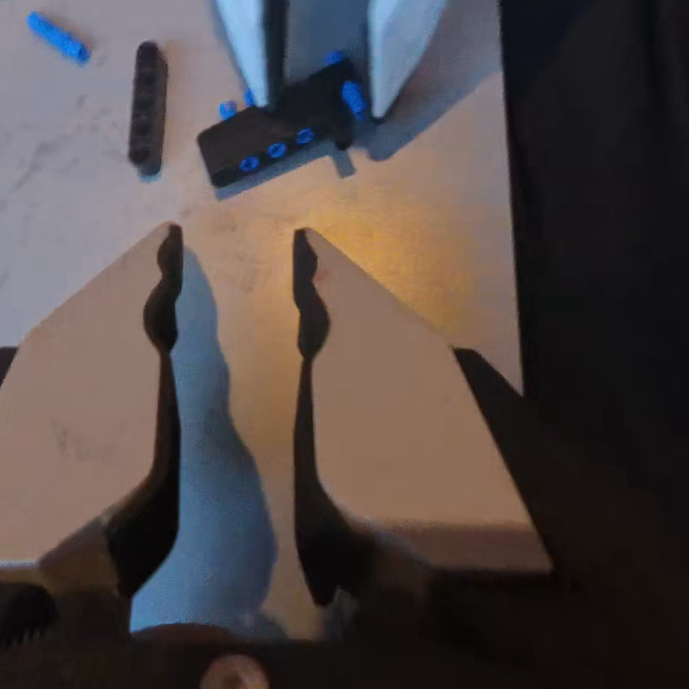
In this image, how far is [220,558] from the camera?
5.74 inches

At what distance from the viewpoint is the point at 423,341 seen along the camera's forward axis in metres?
0.100

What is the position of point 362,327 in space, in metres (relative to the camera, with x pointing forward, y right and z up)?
(0.100, 0.002, 0.004)

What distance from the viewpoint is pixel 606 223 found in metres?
0.242

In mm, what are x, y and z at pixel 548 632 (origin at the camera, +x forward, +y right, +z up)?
(66, 19, -28)

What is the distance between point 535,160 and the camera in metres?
0.251

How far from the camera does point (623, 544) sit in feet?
0.247

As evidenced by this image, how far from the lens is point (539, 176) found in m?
0.251

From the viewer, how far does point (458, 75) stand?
15.9 centimetres

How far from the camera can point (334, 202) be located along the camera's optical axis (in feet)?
0.510

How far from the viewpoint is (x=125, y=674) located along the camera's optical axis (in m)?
0.051
